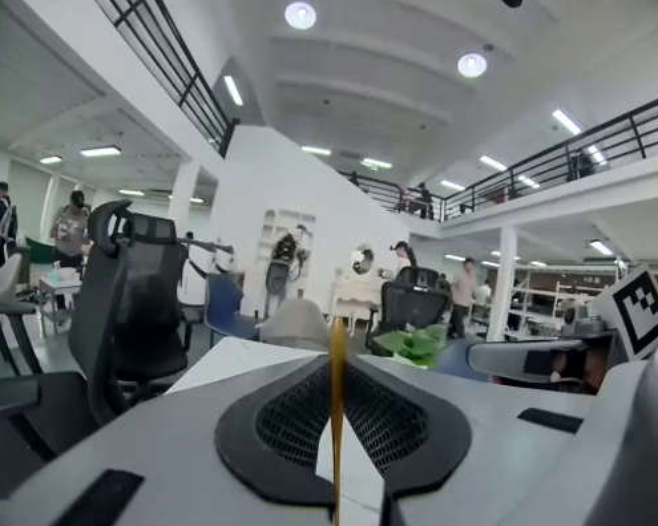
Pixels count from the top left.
Looking through the camera, the spot at pixel [227, 296] is about one hundred sixty-one centimetres away.
Measured in 3D, the distance from the spot at pixel [487, 272] to the spot at pixel [503, 261] is four hundred thirty-six centimetres.
The spot at pixel [503, 261] lies at roughly three hundred thirteen centimetres from the camera.
The estimated depth of the spot at pixel [290, 300] from the camera is one hundred thirty-two centimetres.
